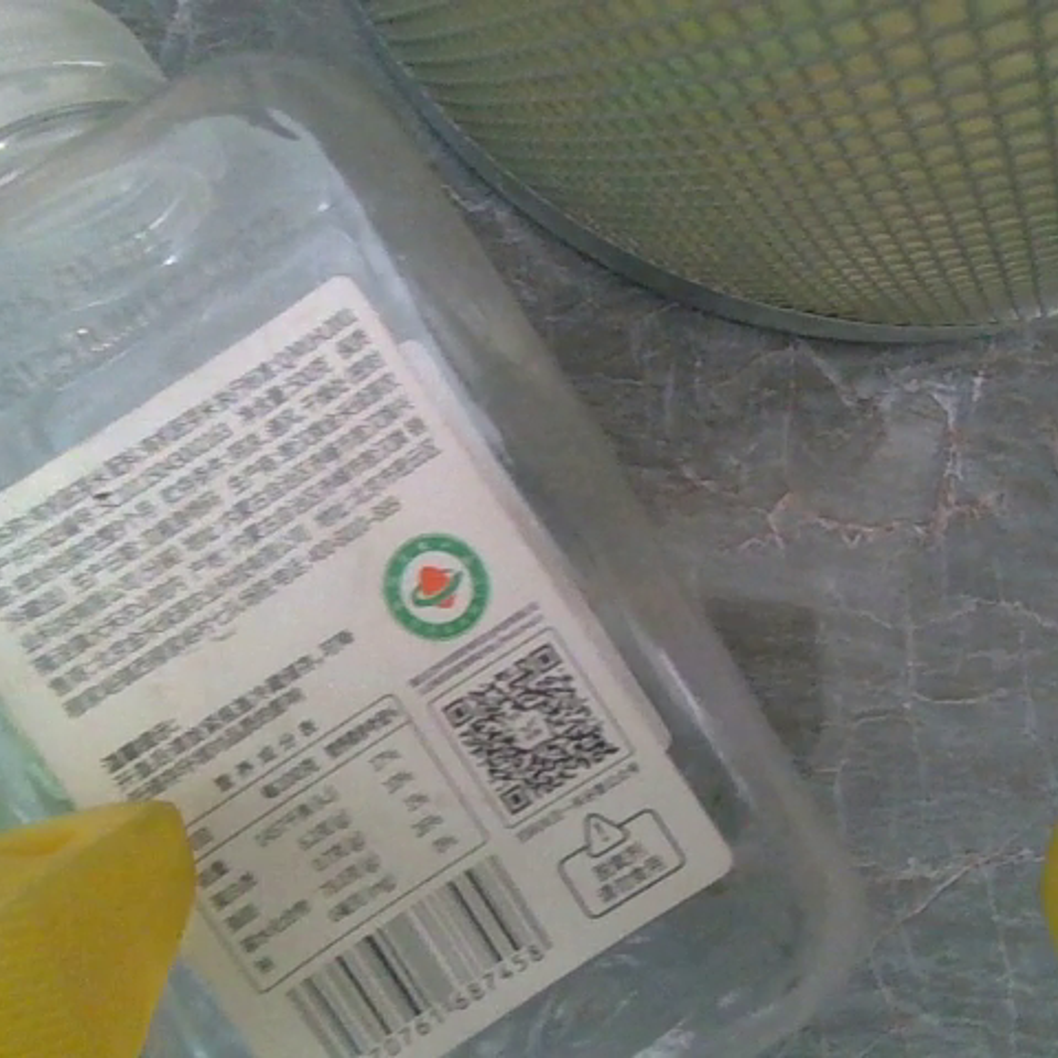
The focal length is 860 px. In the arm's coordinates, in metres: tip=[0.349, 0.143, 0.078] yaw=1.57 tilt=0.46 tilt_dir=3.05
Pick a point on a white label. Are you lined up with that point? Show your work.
White label: at (272, 611)
Going straight down, the gripper lands at: (616, 815)
Offset right in the image ≈ -0.041 m
Offset up in the image ≈ 0.024 m
Image right, in the arm's axes = (cos(yaw), sin(yaw)) = (cos(1.57), sin(1.57)) = (0.001, 1.000)
Image up, in the arm's axes = (-sin(yaw), cos(yaw)) = (-1.000, 0.001)
Move = offset right × image right + offset up × image up = -0.041 × (0.001, 1.000) + 0.024 × (-1.000, 0.001) = (-0.024, -0.041) m
New position = tip + move = (0.349, 0.143) + (-0.024, -0.041) = (0.325, 0.102) m
Length of the move = √((-0.024)² + (-0.041)²) = 0.048 m
Lined up (within 0.02 m)? 0.048 ≥ 0.02, so no
